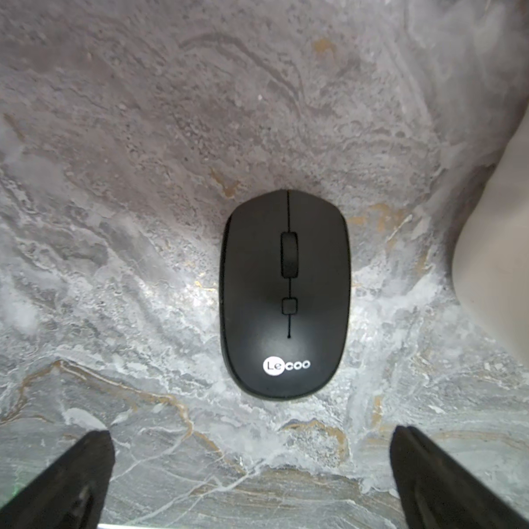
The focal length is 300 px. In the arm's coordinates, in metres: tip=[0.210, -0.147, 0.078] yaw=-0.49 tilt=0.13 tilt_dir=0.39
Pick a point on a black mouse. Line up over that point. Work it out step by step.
Black mouse: at (283, 283)
Spot straight below the gripper: (244, 364)
Offset right in the image ≈ 0.017 m
Offset up in the image ≈ 0.033 m
Image right, in the arm's axes = (cos(yaw), sin(yaw)) = (cos(-0.49), sin(-0.49)) = (0.882, -0.471)
Image up, in the arm's axes = (-sin(yaw), cos(yaw)) = (0.471, 0.882)
Move = offset right × image right + offset up × image up = 0.017 × (0.882, -0.471) + 0.033 × (0.471, 0.882) = (0.031, 0.021) m
New position = tip + move = (0.210, -0.147) + (0.031, 0.021) = (0.241, -0.126) m
Length of the move = √(0.031² + 0.021²) = 0.037 m
Lined up before moving (within 0.02 m)? 0.037 ≥ 0.02, so no
